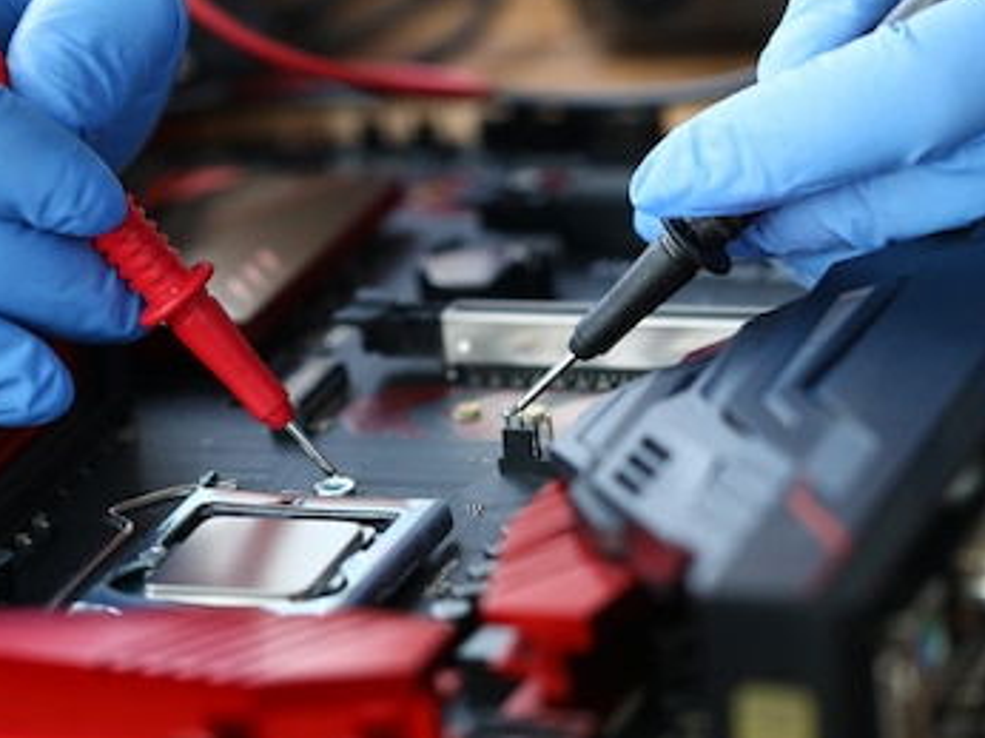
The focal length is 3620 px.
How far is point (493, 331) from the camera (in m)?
0.609
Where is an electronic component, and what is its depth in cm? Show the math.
Location: (274, 554)
Edge pixels: (72, 605), (448, 531)
Apparent size = √((448 − 72)² + (605 − 531)²) = 383 px
Physical size ≈ 5.7 cm
Distance = focal length × physical size ÷ apparent size = 3620 × 5.7 ÷ 383 = 53.9 cm
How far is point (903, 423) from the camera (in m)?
0.486
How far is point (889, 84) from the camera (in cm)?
54.9
